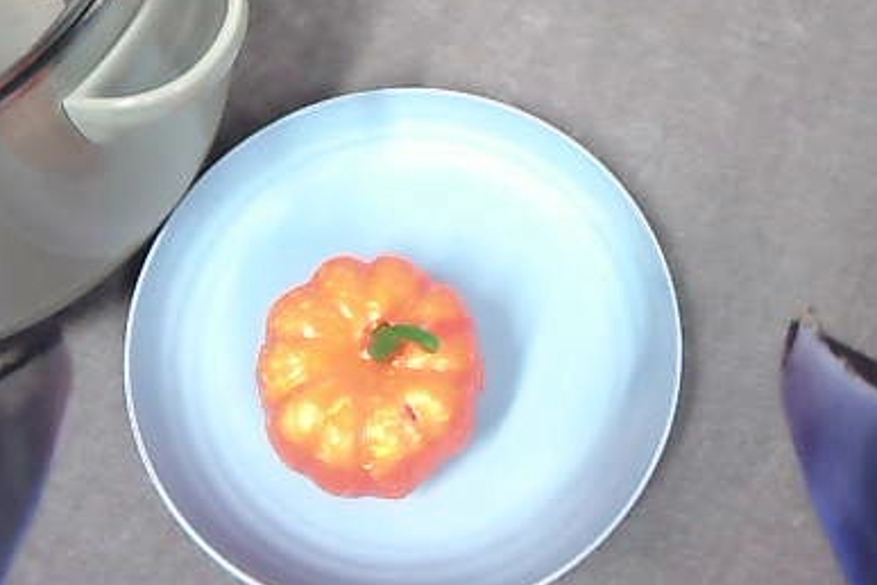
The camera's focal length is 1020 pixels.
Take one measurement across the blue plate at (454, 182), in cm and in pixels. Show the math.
Real size ~ 19.9 cm
Opposite edges: (128, 388), (677, 320)
Size in the image = sqrt((677 - 128)**2 + (388 - 320)**2) = 553 px
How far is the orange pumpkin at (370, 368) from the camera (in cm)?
33.1
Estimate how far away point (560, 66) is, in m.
0.454
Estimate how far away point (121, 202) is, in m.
0.360
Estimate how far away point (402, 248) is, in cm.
41.3
